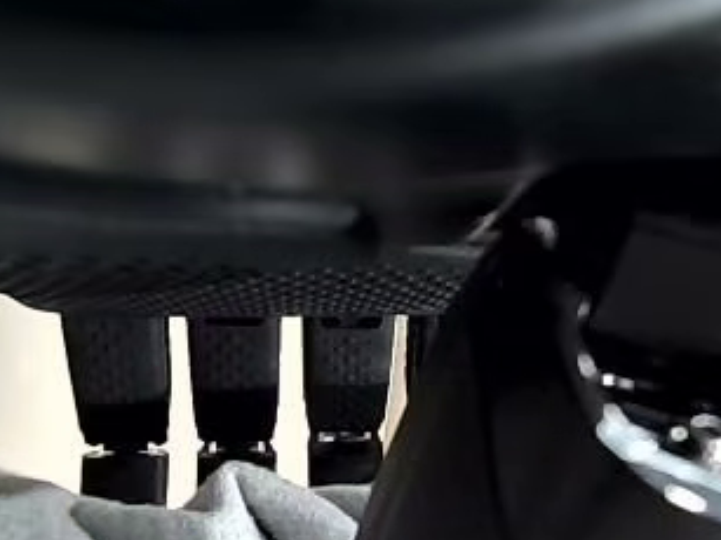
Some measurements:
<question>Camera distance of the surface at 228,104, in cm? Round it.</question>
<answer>about 5 centimeters</answer>
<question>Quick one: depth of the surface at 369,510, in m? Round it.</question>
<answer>about 0.07 meters</answer>
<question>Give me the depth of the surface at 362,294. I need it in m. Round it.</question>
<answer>about 0.09 meters</answer>
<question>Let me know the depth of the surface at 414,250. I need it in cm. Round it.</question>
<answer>about 7 centimeters</answer>
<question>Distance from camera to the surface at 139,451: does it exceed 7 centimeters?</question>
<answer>yes</answer>
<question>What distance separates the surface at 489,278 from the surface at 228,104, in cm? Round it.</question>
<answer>about 3 centimeters</answer>
